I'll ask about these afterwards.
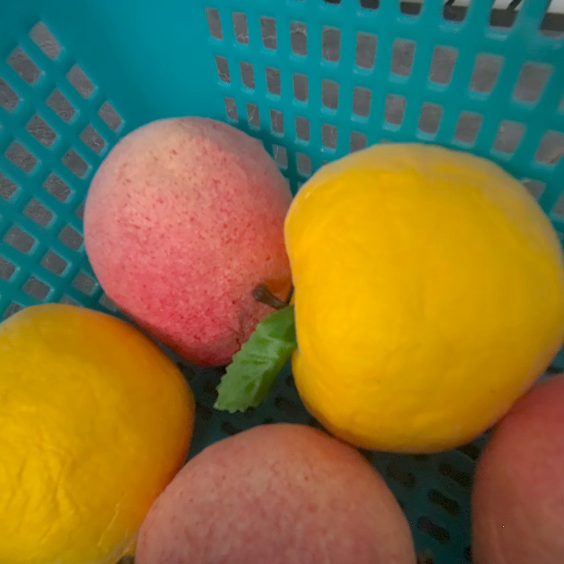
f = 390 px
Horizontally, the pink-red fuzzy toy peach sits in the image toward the left.
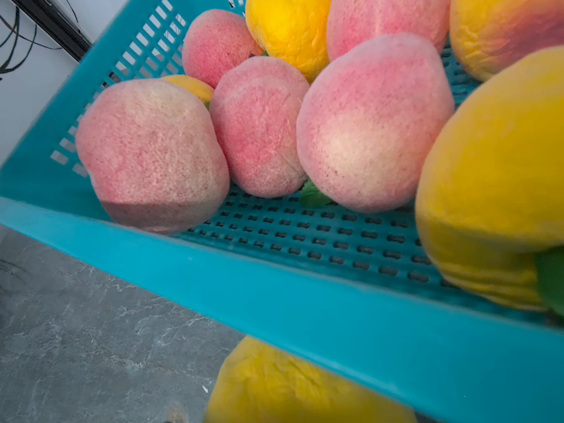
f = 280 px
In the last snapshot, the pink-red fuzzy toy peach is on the left.
